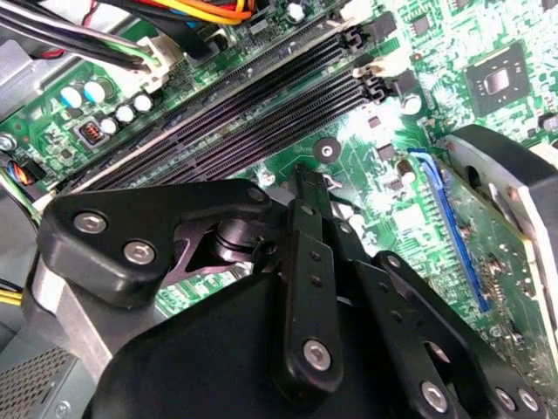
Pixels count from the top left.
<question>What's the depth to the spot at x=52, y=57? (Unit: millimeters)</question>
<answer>139</answer>
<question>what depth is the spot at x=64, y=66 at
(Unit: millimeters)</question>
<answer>141</answer>
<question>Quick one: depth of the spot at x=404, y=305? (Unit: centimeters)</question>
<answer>9.2</answer>
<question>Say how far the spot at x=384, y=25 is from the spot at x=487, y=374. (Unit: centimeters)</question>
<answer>10.3</answer>
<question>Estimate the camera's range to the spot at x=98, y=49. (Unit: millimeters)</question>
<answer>96</answer>
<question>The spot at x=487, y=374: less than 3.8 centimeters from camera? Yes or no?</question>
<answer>no</answer>
